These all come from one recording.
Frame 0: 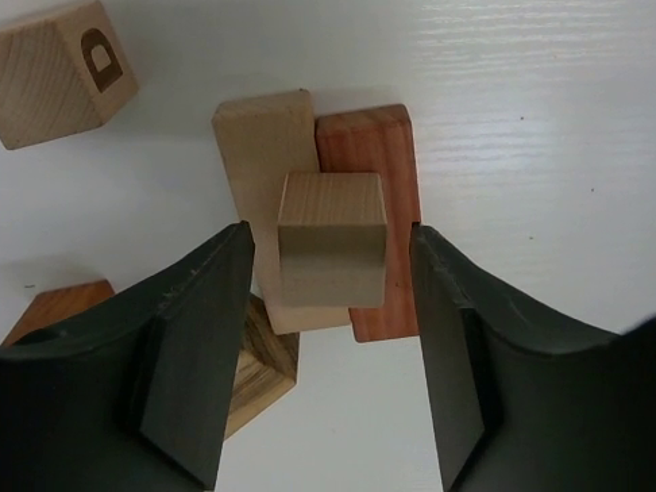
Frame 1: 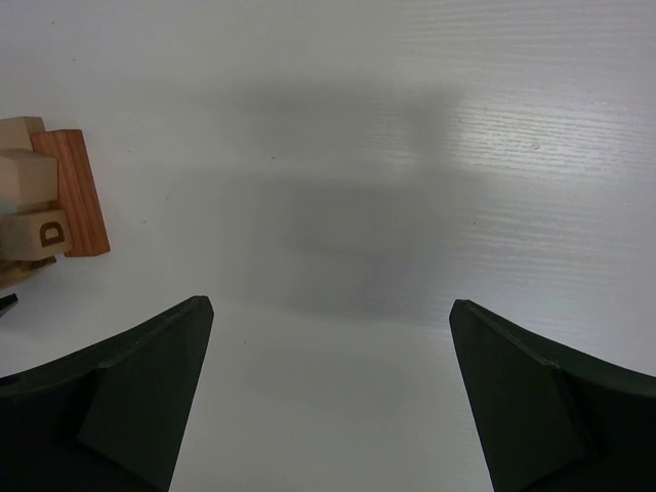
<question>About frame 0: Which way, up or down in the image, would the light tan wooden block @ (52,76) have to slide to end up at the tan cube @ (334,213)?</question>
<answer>down</answer>
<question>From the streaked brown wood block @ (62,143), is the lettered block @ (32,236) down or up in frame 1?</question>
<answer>down</answer>
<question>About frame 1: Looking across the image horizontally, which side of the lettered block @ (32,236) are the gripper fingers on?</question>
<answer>right</answer>
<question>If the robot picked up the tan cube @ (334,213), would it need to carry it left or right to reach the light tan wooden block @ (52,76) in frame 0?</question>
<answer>left</answer>
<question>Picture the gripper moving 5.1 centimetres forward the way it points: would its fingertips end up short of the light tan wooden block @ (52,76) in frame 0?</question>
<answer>no</answer>
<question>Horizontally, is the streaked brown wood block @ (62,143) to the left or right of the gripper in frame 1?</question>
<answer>left</answer>
